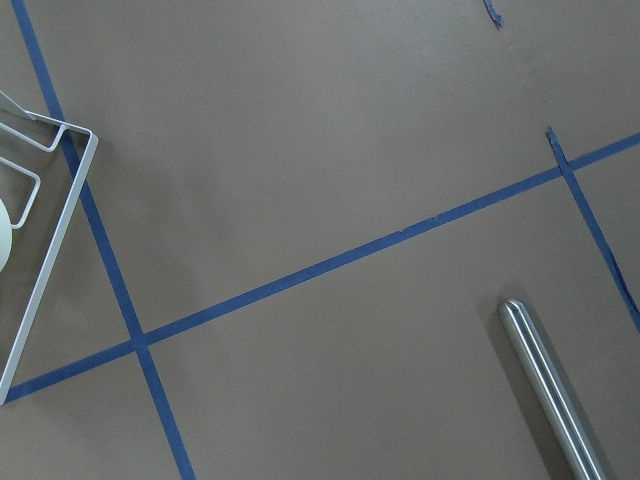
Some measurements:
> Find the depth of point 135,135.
~39.4 cm.
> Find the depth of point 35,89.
~39.2 cm.
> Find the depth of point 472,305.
~40.0 cm.
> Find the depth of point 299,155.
~40.5 cm.
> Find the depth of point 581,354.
~40.2 cm.
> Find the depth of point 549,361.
~38.8 cm.
